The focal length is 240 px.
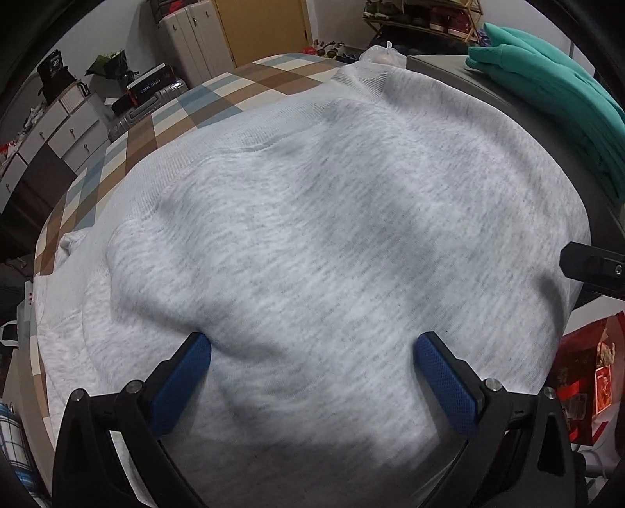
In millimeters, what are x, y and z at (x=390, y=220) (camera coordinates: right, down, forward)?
(40, -23, 122)

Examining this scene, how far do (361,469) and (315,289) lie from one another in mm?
91

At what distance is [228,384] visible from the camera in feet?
0.321

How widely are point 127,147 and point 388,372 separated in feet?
1.653

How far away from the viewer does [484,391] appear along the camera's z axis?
0.061 meters

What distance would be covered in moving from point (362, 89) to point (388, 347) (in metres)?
0.232

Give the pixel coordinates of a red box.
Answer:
(586, 375)

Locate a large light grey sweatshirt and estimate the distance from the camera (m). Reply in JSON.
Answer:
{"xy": [313, 219], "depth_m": 0.131}

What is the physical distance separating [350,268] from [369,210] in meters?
0.033

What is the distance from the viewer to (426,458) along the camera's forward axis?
0.078 meters

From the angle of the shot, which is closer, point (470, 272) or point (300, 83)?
point (470, 272)

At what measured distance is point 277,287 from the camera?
4.46 inches

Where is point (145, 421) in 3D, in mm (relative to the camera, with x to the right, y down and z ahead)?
(-52, 48, 49)

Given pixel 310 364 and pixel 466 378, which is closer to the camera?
pixel 466 378

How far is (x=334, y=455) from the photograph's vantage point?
8.4cm

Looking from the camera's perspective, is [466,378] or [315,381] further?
[315,381]

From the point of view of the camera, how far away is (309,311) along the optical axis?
0.362 ft

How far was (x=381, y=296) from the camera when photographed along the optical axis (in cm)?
11.5

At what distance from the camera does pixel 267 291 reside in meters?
0.111
